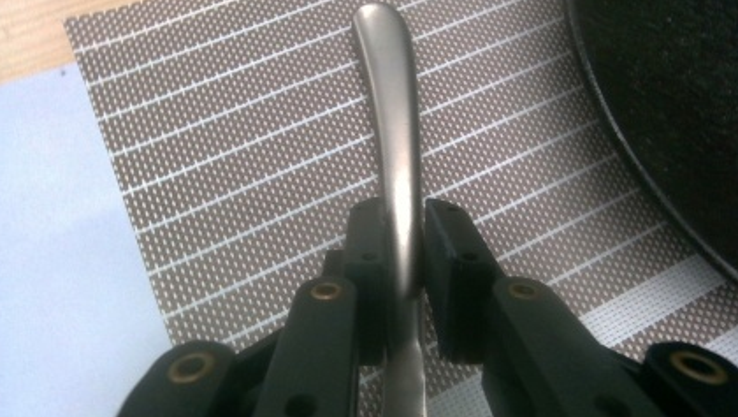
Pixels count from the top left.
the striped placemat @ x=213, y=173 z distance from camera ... 113 mm
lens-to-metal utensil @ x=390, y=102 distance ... 105 mm
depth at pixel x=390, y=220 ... 95 mm
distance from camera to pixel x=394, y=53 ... 104 mm
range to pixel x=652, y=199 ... 94 mm
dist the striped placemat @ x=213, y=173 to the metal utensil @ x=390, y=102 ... 56 mm
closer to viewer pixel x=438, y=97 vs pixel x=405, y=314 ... Pixel x=405, y=314
